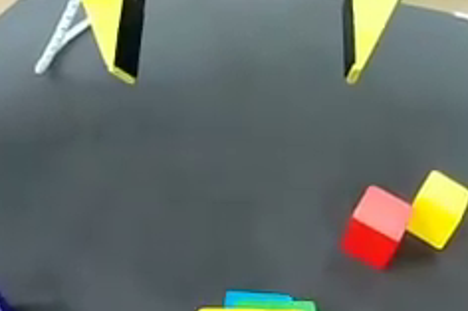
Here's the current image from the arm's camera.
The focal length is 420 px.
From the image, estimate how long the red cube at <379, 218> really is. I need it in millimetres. 42 millimetres
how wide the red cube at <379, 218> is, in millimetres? 29 millimetres
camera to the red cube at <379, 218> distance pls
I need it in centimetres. 22.3 centimetres
